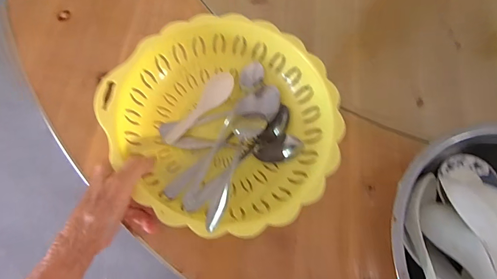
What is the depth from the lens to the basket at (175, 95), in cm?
39.6
